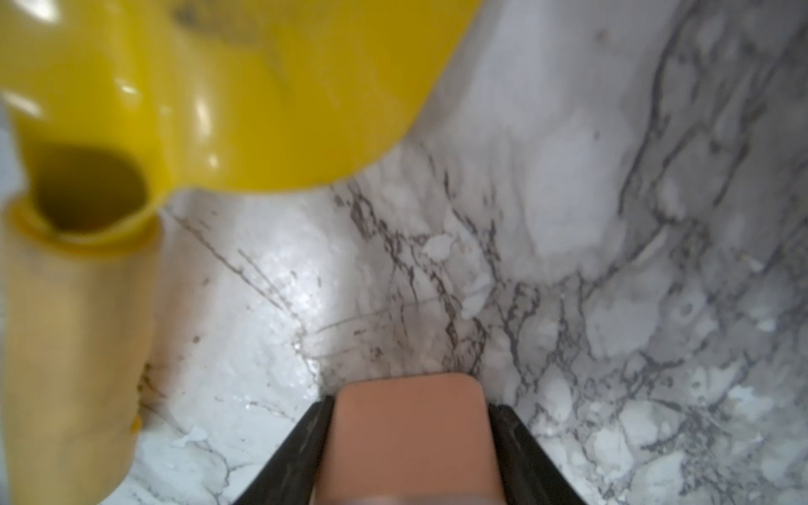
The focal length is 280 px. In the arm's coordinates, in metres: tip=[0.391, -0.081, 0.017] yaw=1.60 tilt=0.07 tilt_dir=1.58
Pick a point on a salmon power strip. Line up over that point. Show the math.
Salmon power strip: pixel (411, 441)
Going straight down, the gripper lands at: (407, 404)
Offset right in the image ≈ 0.000 m
Offset up in the image ≈ 0.009 m (as if seen from straight overhead; perspective puts the point's pixel below the landing spot)
Image right, in the arm's axes = (cos(yaw), sin(yaw)) = (cos(1.60), sin(1.60)) = (-0.029, 1.000)
Image up, in the arm's axes = (-sin(yaw), cos(yaw)) = (-1.000, -0.029)
Move = offset right · image right + offset up · image up = 0.000 · (-0.029, 1.000) + 0.009 · (-1.000, -0.029) = (-0.009, 0.000) m
New position = tip + move = (0.391, -0.081) + (-0.009, 0.000) = (0.382, -0.081) m
Length of the move = √((-0.009)² + 0.000²) = 0.009 m
Lined up already (within 0.02 m)? 0.009 < 0.02, so yes
